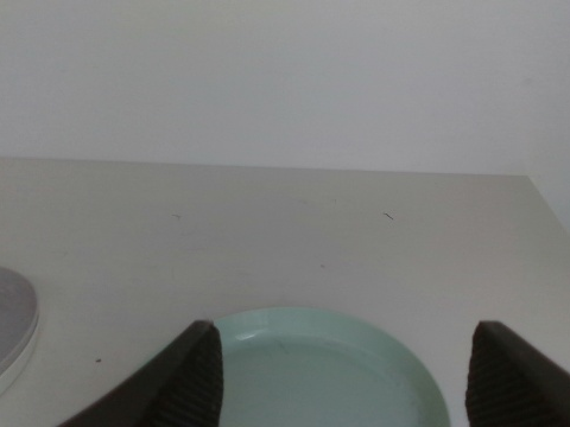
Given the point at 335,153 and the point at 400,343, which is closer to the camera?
the point at 400,343

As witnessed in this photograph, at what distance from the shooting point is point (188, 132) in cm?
66.3

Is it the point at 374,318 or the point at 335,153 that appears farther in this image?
the point at 335,153

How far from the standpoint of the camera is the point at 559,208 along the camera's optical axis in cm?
65.4

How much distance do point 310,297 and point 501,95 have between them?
34.8 centimetres

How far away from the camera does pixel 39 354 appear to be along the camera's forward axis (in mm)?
366

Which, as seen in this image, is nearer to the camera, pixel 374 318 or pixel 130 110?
pixel 374 318

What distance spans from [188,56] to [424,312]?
398 millimetres

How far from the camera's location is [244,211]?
0.561 meters

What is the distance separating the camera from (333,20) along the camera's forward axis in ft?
1.905

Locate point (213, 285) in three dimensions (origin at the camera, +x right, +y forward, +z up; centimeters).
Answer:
(-5.8, 43.8, -5.8)

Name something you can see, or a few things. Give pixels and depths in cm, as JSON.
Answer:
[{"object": "mint bowl", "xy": [321, 374], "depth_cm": 33.7}]

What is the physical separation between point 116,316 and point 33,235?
174 millimetres

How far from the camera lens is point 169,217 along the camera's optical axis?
1.803 feet

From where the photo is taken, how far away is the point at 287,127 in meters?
0.643

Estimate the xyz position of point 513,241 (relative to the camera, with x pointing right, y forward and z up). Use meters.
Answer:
(0.213, 0.492, -0.026)

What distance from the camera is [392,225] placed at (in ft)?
1.721

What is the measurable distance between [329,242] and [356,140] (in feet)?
0.621
